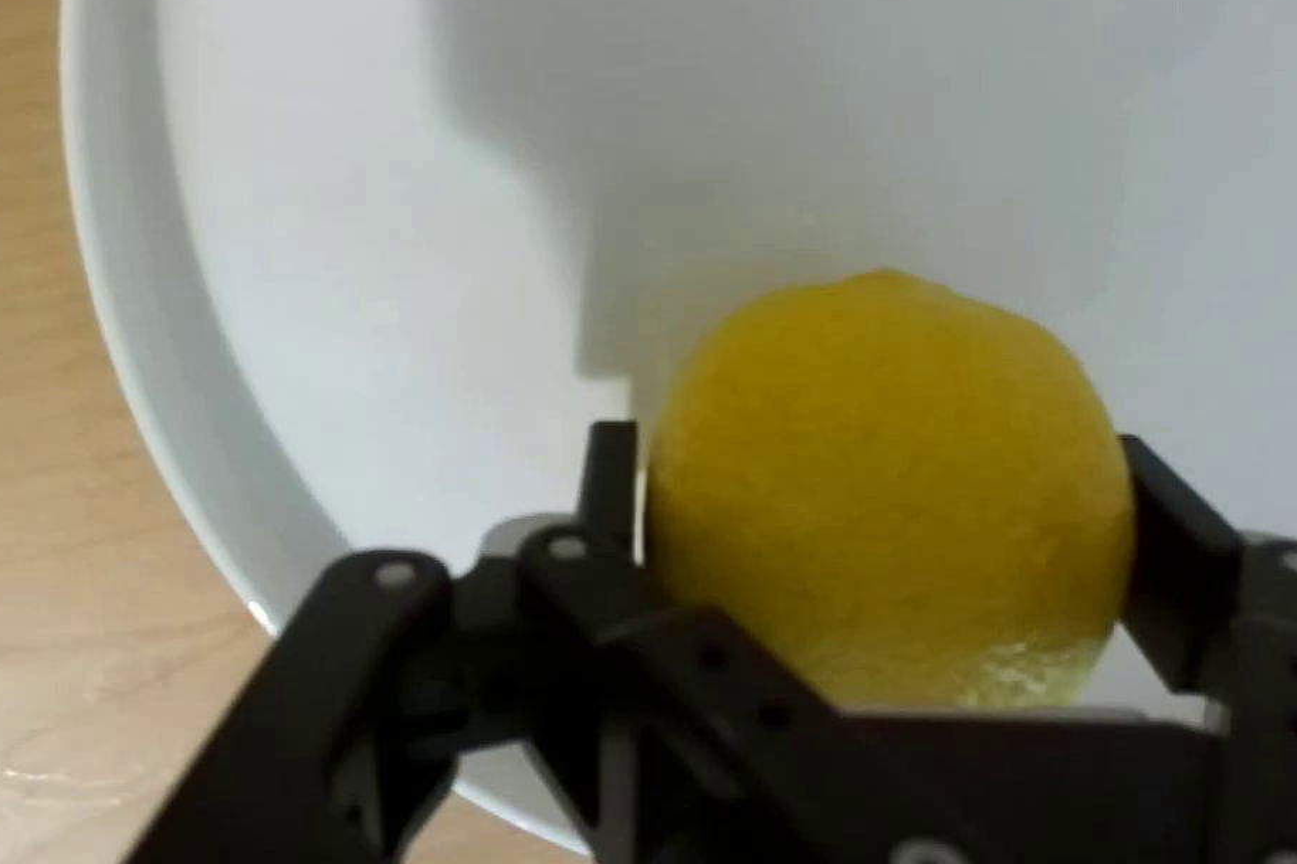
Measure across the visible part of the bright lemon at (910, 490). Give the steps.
Real size ~ 6.5 cm
Edges: (647, 485), (1132, 495)
Size in pixels = sqrt((1132 - 647)**2 + (495 - 485)**2) = 485 px
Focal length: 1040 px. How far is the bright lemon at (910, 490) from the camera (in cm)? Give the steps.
Distance from the camera = focal length * real size / size in pixels = 1040 * 6.5 / 485 = 13.9 cm
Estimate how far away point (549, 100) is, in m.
0.17
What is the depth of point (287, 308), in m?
0.17
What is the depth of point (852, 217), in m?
0.18
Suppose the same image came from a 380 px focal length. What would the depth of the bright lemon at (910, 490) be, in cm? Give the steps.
Distance from the camera = focal length * real size / size in pixels = 380 * 6.5 / 485 = 5.1 cm
